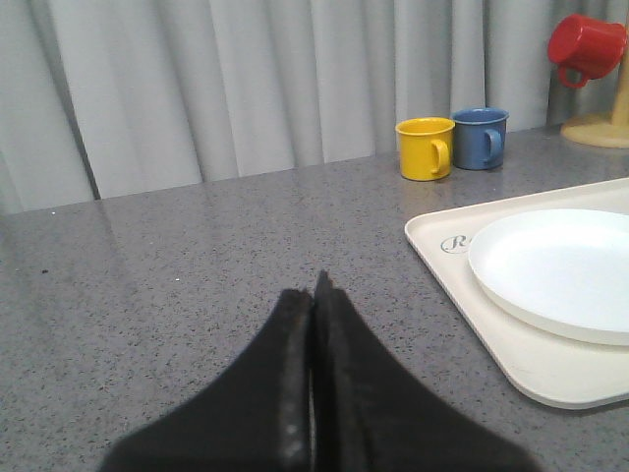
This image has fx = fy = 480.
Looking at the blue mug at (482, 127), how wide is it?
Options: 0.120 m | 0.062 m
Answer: 0.062 m
